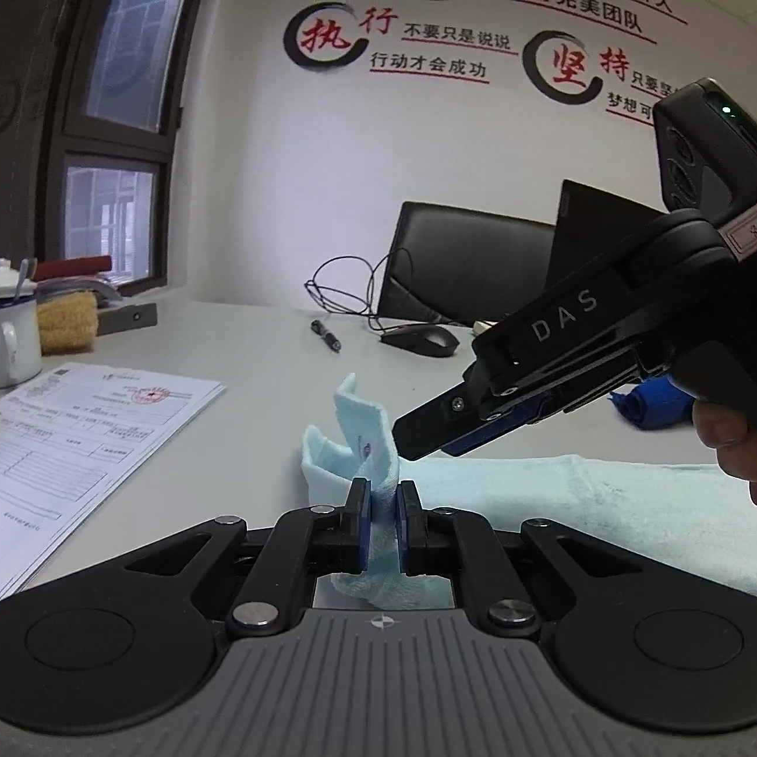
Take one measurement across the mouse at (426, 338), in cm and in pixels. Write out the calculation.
True size ~ 9.9 cm
Opposite edges: (387, 331), (457, 345)
Apparent size = sqrt((457 - 387)**2 + (345 - 331)**2) = 71 px
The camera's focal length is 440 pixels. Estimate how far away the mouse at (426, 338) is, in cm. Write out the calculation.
Depth = focal length * true size / apparent size = 440 * 9.9 / 71 = 61.4 cm
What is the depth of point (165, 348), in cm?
49.1
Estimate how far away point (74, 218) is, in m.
1.035
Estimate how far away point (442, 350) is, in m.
0.553
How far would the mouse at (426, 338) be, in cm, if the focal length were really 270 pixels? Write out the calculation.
Depth = focal length * true size / apparent size = 270 * 9.9 / 71 = 37.6 cm
